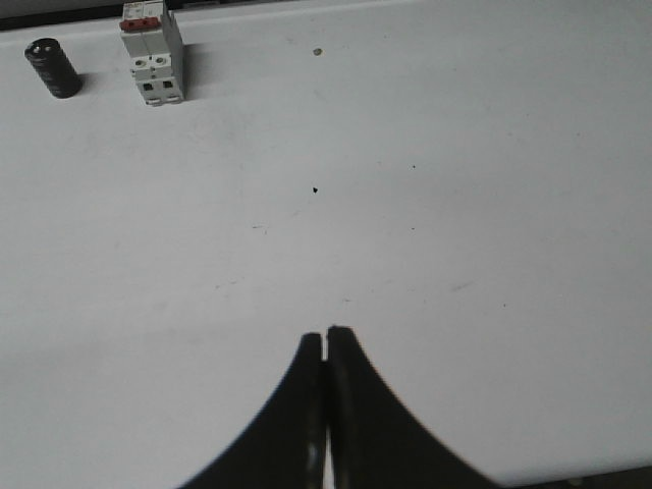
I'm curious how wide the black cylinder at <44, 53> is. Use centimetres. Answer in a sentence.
The black cylinder at <44, 53> is roughly 2.9 centimetres across.
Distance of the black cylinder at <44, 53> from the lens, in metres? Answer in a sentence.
Relative to the camera, the black cylinder at <44, 53> sits at a depth of 0.442 metres.
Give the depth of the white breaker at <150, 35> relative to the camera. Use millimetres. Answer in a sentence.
The depth of the white breaker at <150, 35> is 423 millimetres.
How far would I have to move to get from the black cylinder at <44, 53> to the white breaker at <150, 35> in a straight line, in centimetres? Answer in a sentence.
The distance separating the black cylinder at <44, 53> and the white breaker at <150, 35> is roughly 10.1 centimetres.
